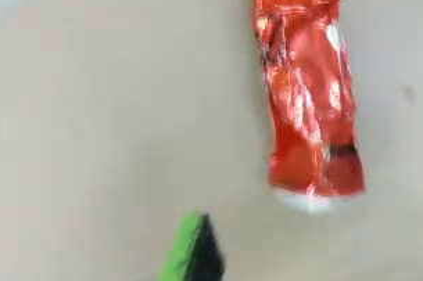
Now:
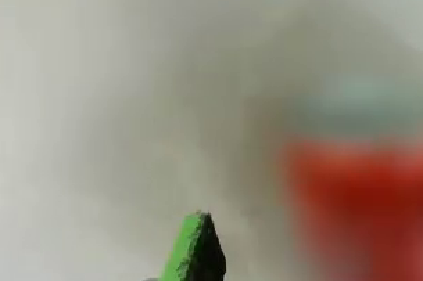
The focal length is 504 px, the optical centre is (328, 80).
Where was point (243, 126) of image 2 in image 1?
[226, 4]
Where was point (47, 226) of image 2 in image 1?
[102, 67]
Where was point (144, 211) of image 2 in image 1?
[165, 54]
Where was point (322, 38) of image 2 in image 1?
out of view
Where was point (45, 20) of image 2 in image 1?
out of view
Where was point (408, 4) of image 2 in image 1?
out of view
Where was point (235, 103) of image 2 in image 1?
out of view
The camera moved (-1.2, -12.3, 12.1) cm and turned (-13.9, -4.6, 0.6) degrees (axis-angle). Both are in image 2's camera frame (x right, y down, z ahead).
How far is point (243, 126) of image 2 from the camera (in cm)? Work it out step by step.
Match in image 1: (226, 4)
Lens distortion: small
Without the rotation = (226, 4) rotated by (13.9, 4.6, -0.6) degrees = (261, -126)
Disparity in y = -126 − 126 = -252 px
Pixels from centre = -126 − 80 = -206 px
Depth = (focal length × move down − pixels from centre × move ahead) / disparity = (504 × (-12.3) − (-206) × 12.1) / (-252) = (-6199.2 − (-2492.6)) / (-252) = -3706.6 / (-252) = 14.7 cm
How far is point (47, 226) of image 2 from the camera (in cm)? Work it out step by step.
Match in image 1: (102, 67)
Lens distortion: too large to triangulate
Depth by eye ≈ 15.2 cm
